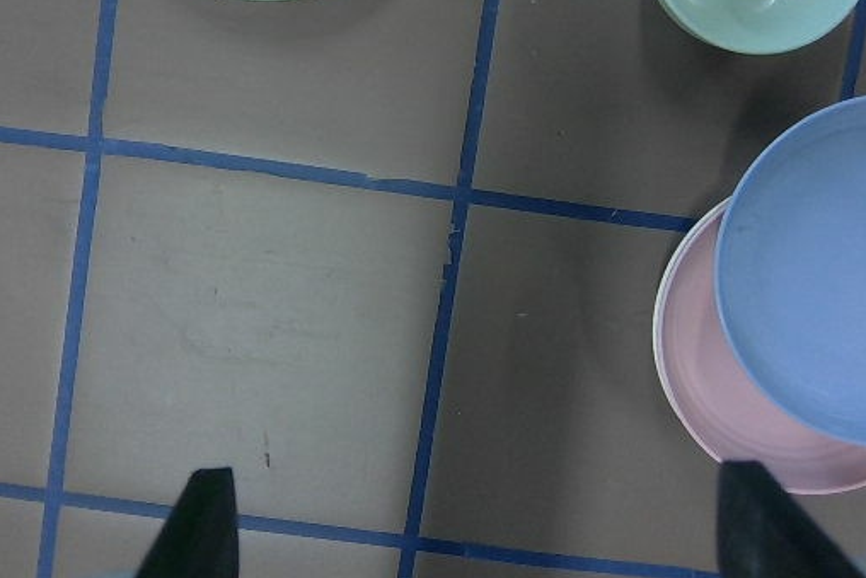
The pink plate seen at 723,382: nearer than 25cm to the end effector's fingertips? Answer: no
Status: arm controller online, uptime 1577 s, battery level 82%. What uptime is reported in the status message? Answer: The reported uptime is 1577 s.
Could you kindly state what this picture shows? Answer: The picture shows a grey surface marked with a blue tape grid, with a blue dish overlapping a pink plate on the right, a pale green bowl at the top and dark gripper fingers at the bottom.
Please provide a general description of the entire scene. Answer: The photo looks down on a grey surface divided into a grid by strips of blue tape. On the right, a blue round dish rests over a pink plate, and part of a pale green bowl is visible at the top. Two dark gripper fingers appear at the bottom edge.
